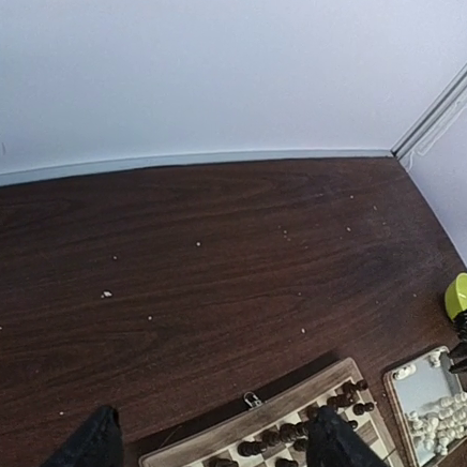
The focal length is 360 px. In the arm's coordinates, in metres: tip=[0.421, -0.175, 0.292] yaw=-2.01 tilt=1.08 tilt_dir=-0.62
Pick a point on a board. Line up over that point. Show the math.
Board: at (165, 466)
Spot straight below the gripper: (124, 450)
Gap right in the picture ≈ 0.037 m
Gap up in the picture ≈ -0.013 m
Picture right, in the arm's axes = (cos(yaw), sin(yaw)) = (cos(-2.01), sin(-2.01)) = (-0.425, -0.905)
Picture up, in the arm's axes = (-sin(yaw), cos(yaw)) = (0.905, -0.425)
Move = gap right × picture right + gap up × picture up = 0.037 × (-0.425, -0.905) + (-0.013) × (0.905, -0.425) = (-0.027, -0.028) m
Target = tip + move = (0.421, -0.175) + (-0.027, -0.028) = (0.394, -0.203) m
Length of the move = √((-0.027)² + (-0.028)²) = 0.039 m
Lined up to begin with (within 0.02 m)? 0.039 ≥ 0.02, so no
